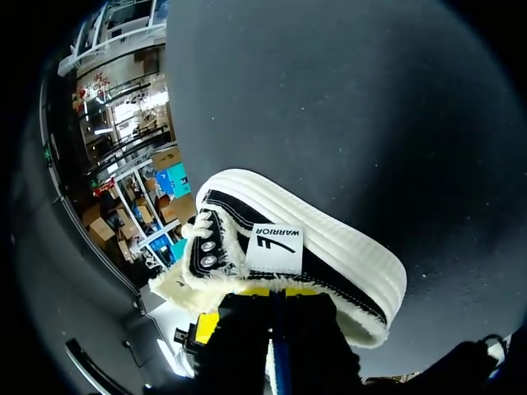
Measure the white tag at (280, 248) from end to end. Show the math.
Real size ≈ 3.5 cm
Edge pixels: (248, 246), (302, 251)
Apparent size = √((302 − 248)² + (251 − 246)²) = 54 px
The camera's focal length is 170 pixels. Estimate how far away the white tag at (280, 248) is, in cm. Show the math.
Distance = focal length × real size / apparent size = 170 × 3.5 / 54 = 11.0 cm
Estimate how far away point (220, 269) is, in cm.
9.6
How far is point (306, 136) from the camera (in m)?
0.11
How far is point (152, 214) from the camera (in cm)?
212.0
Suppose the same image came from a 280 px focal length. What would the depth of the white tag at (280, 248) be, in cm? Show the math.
Distance = focal length × real size / apparent size = 280 × 3.5 / 54 = 18.1 cm
